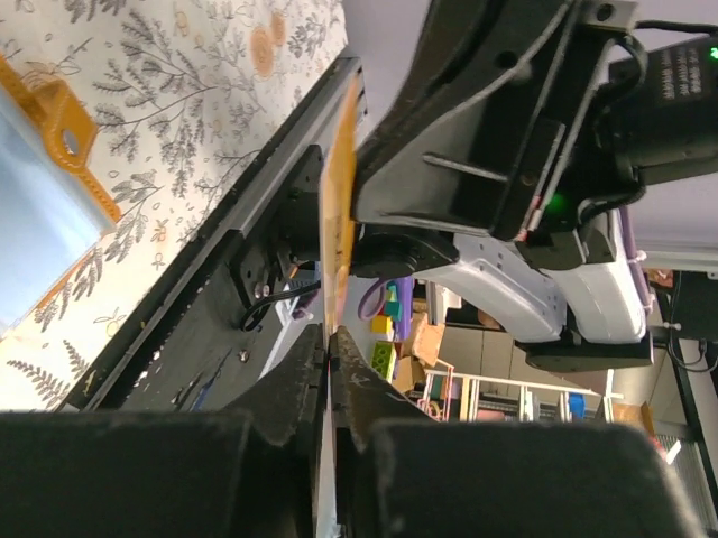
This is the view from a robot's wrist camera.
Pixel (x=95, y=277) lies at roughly 24 cm from the camera.
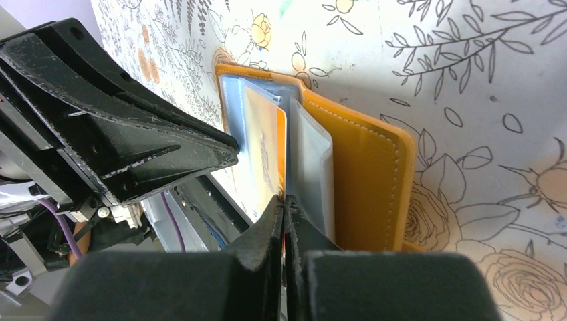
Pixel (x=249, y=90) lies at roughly 16 cm from the camera.
